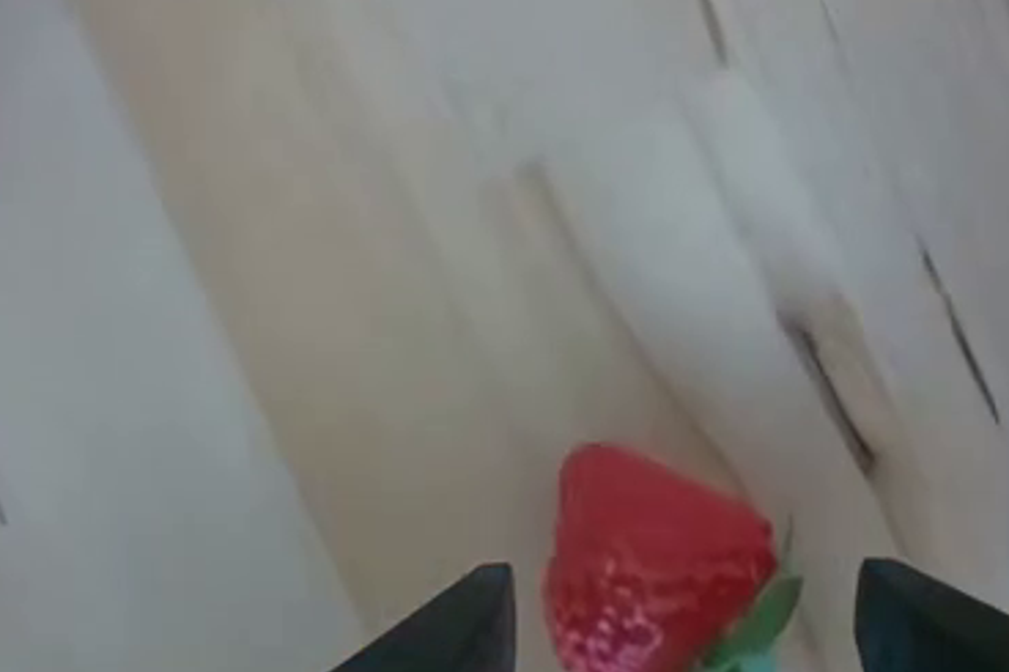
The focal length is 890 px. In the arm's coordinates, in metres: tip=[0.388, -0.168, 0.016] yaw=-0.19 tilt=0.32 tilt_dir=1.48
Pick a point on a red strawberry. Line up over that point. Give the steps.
Red strawberry: at (664, 560)
Spot straight below the gripper: (689, 581)
Offset right in the picture ≈ -0.004 m
Offset up in the picture ≈ 0.002 m
Picture right, in the arm's axes = (cos(yaw), sin(yaw)) = (cos(-0.19), sin(-0.19)) = (0.982, -0.189)
Picture up, in the arm's axes = (-sin(yaw), cos(yaw)) = (0.189, 0.982)
Move = offset right * picture right + offset up * picture up = -0.004 * (0.982, -0.189) + 0.002 * (0.189, 0.982) = (-0.004, 0.003) m
Target = tip + move = (0.388, -0.168) + (-0.004, 0.003) = (0.384, -0.165) m
Length of the move = sqrt((-0.004)^2 + 0.003^2) = 0.005 m
Lined up already (within 0.02 m)? 0.005 < 0.02, so yes
